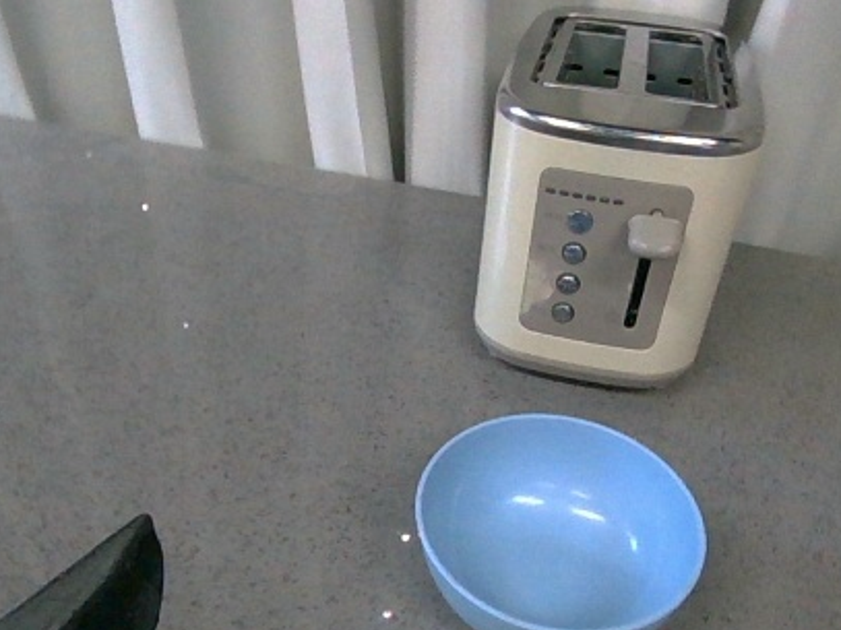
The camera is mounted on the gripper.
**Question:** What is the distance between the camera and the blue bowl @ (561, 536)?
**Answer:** In this image, the depth of the blue bowl is roughly 433 millimetres.

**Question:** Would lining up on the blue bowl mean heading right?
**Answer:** Yep.

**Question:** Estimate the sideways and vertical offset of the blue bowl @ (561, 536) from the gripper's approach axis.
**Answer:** In the gripper's own frame, pointing the fingers straight at the blue bowl @ (561, 536) calls for a shift of 65 millimetres right and 221 millimetres down.

